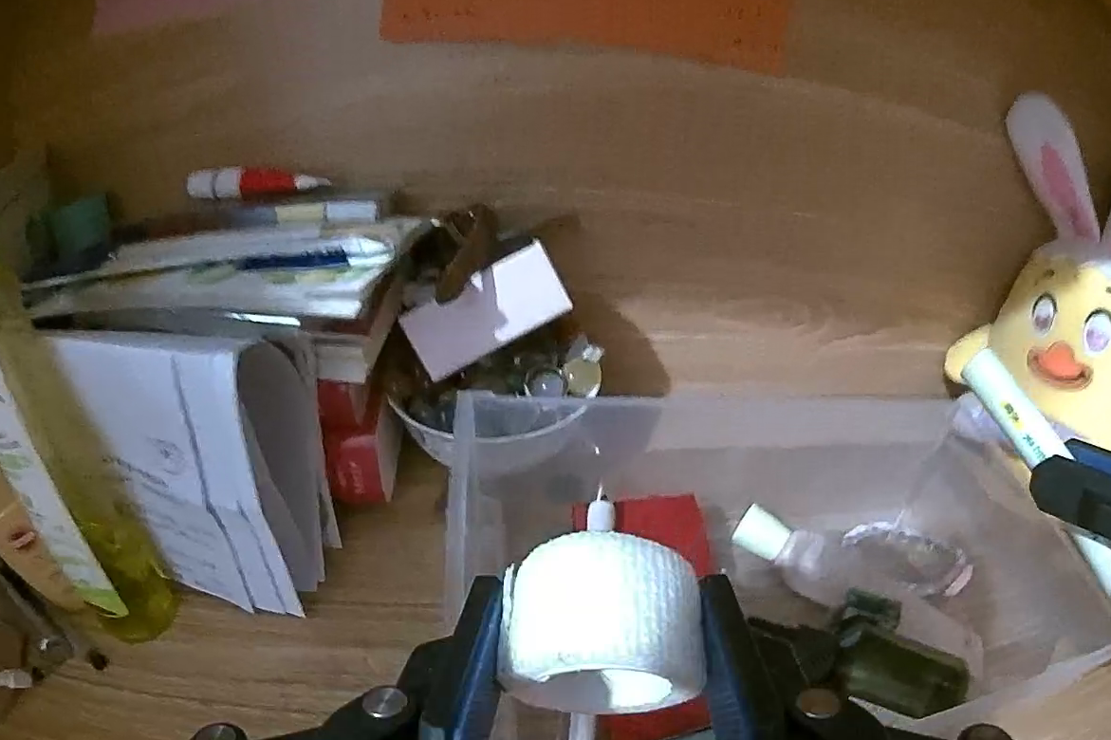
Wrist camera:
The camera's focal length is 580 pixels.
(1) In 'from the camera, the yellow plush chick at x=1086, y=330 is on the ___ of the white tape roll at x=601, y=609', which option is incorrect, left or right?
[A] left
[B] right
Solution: [A] left
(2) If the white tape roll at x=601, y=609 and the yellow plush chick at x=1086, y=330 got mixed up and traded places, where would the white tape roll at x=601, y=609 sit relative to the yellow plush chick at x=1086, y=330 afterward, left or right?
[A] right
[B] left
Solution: [A] right
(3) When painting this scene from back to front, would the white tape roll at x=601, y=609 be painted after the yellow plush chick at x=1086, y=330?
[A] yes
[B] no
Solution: [A] yes
